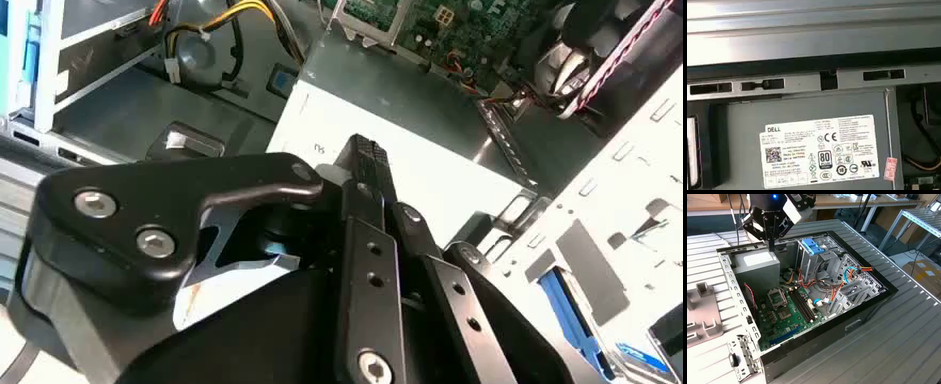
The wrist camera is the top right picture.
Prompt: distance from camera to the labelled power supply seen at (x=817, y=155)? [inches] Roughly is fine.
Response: 8 in.

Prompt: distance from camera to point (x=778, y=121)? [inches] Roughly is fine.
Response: 9 in.

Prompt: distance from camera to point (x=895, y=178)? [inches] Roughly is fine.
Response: 8 in.

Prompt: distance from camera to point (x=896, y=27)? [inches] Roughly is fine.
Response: 15 in.

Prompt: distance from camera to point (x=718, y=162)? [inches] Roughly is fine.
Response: 8 in.

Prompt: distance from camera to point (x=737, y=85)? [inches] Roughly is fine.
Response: 8 in.

